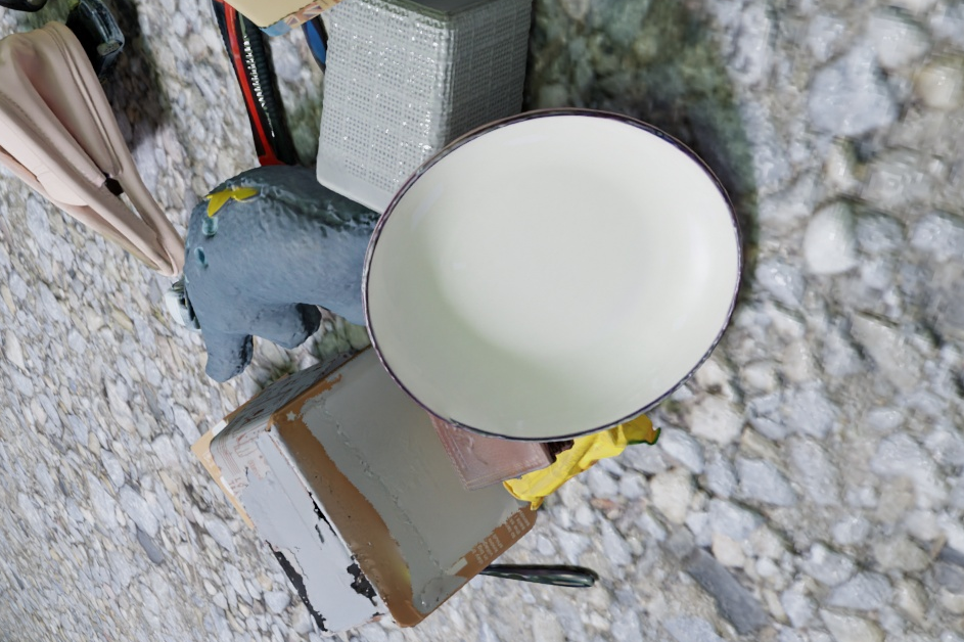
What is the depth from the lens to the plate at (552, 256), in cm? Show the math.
Edge pixels: (365, 272), (742, 272)
Physical size across the line of sight ≈ 19.6 cm
Apparent size = 742 - 365 = 377 px
Focal length ≈ 940 px
Distance from the camera = focal length × physical size / apparent size = 940 × 19.6 / 377 = 48.9 cm
